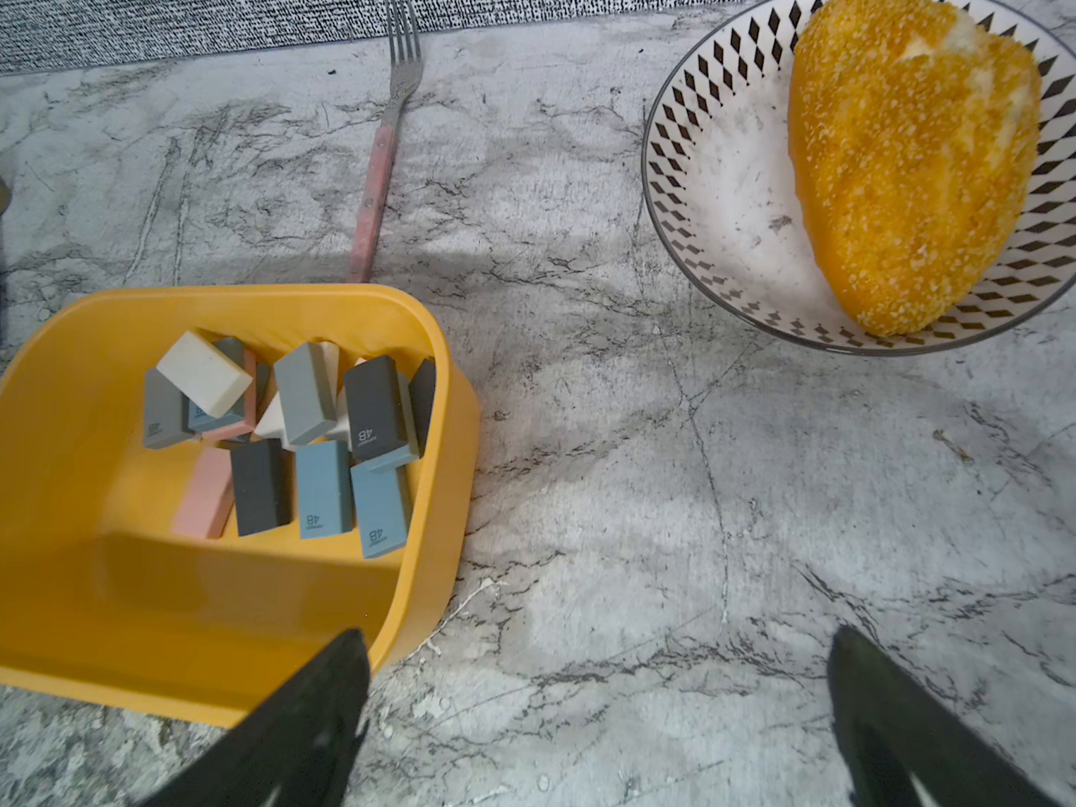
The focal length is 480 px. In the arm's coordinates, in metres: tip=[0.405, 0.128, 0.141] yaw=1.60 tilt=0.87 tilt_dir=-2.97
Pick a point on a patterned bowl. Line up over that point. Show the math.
Patterned bowl: pixel (717, 169)
Where the gripper would land: (649, 630)
Gap right in the picture ≈ 0.048 m
Gap up in the picture ≈ 0.223 m
Picture right, in the arm's axes = (cos(yaw), sin(yaw)) = (cos(1.60), sin(1.60)) = (-0.029, 1.000)
Picture up, in the arm's axes = (-sin(yaw), cos(yaw)) = (-1.000, -0.029)
Move = gap right × picture right + gap up × picture up = 0.048 × (-0.029, 1.000) + 0.223 × (-1.000, -0.029) = (-0.224, 0.042) m
New position = tip + move = (0.405, 0.128) + (-0.224, 0.042) = (0.181, 0.170) m
Distance to move = √((-0.224)² + 0.042²) = 0.228 m
Lined up already (within 0.02 m)? 0.228 ≥ 0.02, so no
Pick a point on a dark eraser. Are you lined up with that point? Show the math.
Dark eraser: pixel (256, 460)
Where the gripper would land: (649, 630)
Gap right in the picture ≈ -0.205 m
Gap up in the picture ≈ 0.074 m
Picture right, in the arm's axes = (cos(yaw), sin(yaw)) = (cos(1.60), sin(1.60)) = (-0.029, 1.000)
Picture up, in the arm's axes = (-sin(yaw), cos(yaw)) = (-1.000, -0.029)
Move = gap right × picture right + gap up × picture up = -0.205 × (-0.029, 1.000) + 0.074 × (-1.000, -0.029) = (-0.068, -0.207) m
New position = tip + move = (0.405, 0.128) + (-0.068, -0.207) = (0.337, -0.079) m
Distance to move = √((-0.068)² + (-0.207)²) = 0.218 m
Lined up (within 0.02 m)? 0.218 ≥ 0.02, so no
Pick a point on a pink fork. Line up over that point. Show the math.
Pink fork: pixel (402, 25)
Where the gripper would land: (649, 630)
Gap right in the picture ≈ -0.176 m
Gap up in the picture ≈ 0.394 m
Picture right, in the arm's axes = (cos(yaw), sin(yaw)) = (cos(1.60), sin(1.60)) = (-0.029, 1.000)
Picture up, in the arm's axes = (-sin(yaw), cos(yaw)) = (-1.000, -0.029)
Move = gap right × picture right + gap up × picture up = -0.176 × (-0.029, 1.000) + 0.394 × (-1.000, -0.029) = (-0.389, -0.187) m
New position = tip + move = (0.405, 0.128) + (-0.389, -0.187) = (0.016, -0.059) m
Distance to move = √((-0.389)² + (-0.187)²) = 0.432 m
Lined up already (within 0.02 m)? 0.432 ≥ 0.02, so no
